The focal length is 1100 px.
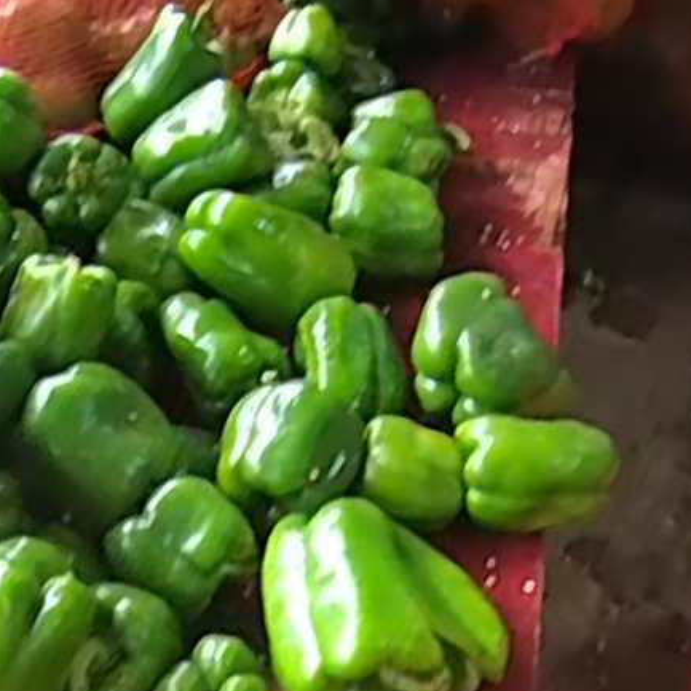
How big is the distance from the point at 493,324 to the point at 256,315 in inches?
6.38

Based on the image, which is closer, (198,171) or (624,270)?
(198,171)

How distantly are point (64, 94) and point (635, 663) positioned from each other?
638mm

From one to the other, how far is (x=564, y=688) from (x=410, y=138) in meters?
0.451

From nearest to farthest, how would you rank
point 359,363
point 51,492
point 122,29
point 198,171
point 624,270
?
point 51,492 < point 359,363 < point 198,171 < point 122,29 < point 624,270

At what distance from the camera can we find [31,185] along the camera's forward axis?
759 mm

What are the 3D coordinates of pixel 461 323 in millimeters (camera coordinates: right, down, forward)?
(73, -15, 711)

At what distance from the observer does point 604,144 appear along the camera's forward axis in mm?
1352

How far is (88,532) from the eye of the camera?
24.29 inches

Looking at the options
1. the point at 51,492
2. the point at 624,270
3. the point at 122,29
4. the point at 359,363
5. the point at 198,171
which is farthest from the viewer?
the point at 624,270

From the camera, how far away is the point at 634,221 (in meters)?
1.344

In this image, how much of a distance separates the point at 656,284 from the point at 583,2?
36.0 centimetres

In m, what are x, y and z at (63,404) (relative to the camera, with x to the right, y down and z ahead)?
(-0.158, 0.033, 0.603)

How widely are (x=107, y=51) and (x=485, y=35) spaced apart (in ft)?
1.437

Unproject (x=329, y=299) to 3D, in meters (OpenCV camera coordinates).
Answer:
(-0.012, -0.032, 0.735)

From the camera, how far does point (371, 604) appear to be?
21.60 inches

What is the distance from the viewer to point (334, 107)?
93.0cm

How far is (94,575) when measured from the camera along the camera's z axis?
1.996 ft

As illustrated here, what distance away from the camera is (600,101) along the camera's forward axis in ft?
4.437

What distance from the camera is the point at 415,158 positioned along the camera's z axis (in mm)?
866

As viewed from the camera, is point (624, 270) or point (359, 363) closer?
point (359, 363)

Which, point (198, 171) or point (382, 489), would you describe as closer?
point (382, 489)

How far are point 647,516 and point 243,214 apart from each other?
1.657ft
